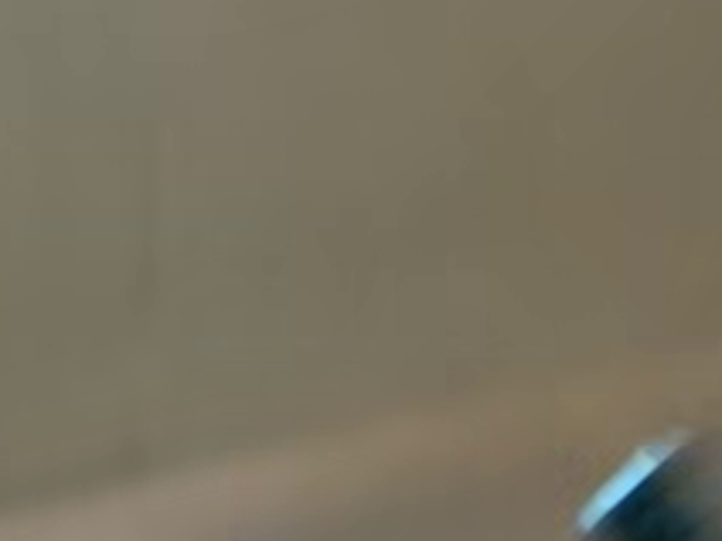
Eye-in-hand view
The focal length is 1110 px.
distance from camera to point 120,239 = 71.3 cm
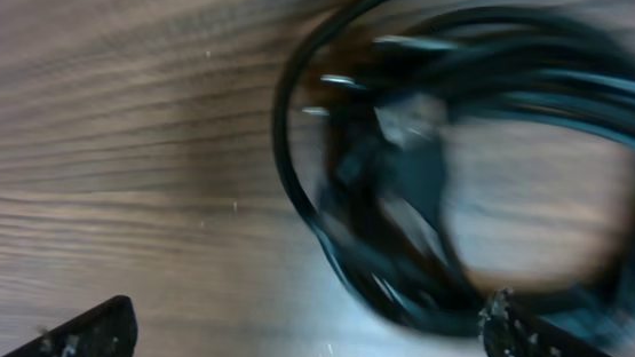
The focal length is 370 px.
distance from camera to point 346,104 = 12.0 cm
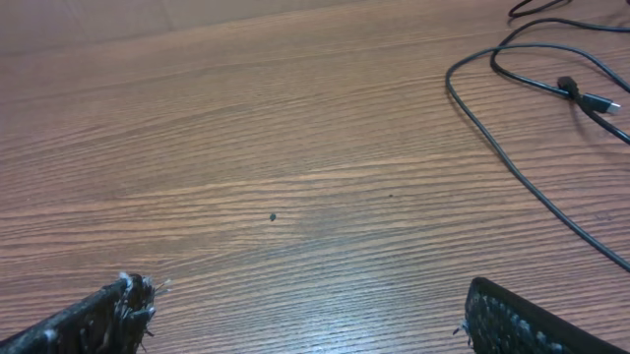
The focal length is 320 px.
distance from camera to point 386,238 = 23.9 cm
